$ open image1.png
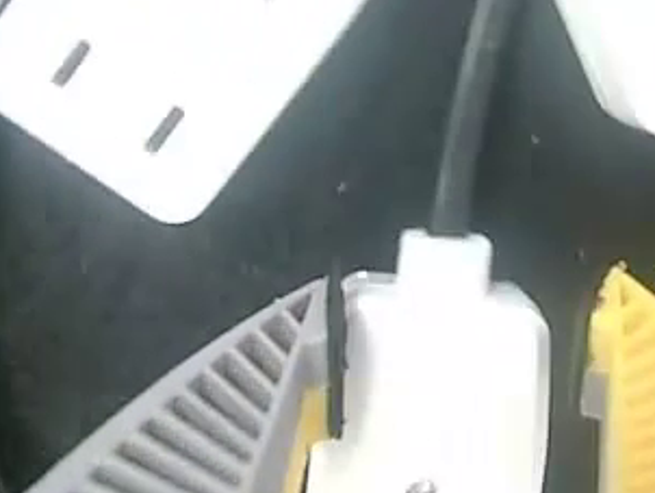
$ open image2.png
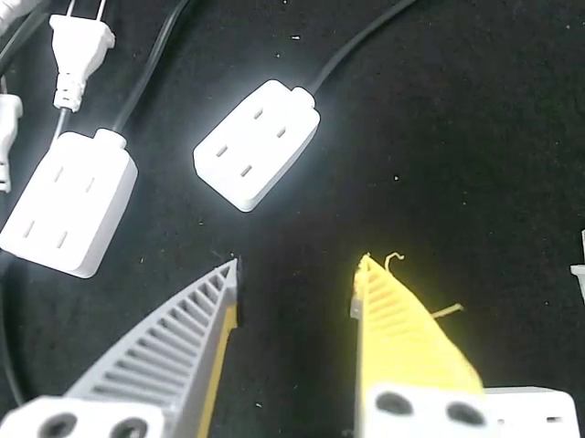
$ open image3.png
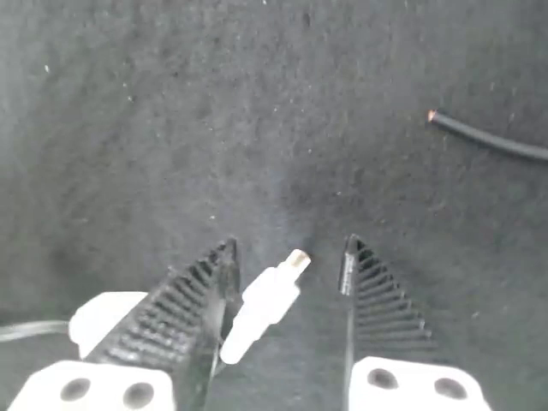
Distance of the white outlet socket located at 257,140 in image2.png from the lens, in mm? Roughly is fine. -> 160 mm.
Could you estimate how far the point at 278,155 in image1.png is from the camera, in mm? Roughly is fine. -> 131 mm.
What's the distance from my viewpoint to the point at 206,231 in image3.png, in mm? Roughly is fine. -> 149 mm.
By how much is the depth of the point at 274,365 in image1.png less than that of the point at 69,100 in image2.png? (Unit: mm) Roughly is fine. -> 57 mm.
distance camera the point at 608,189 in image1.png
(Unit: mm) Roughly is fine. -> 133 mm.
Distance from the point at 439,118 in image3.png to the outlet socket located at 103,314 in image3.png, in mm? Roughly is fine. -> 145 mm.
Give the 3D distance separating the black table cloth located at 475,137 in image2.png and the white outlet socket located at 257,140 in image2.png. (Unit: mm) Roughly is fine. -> 105 mm.
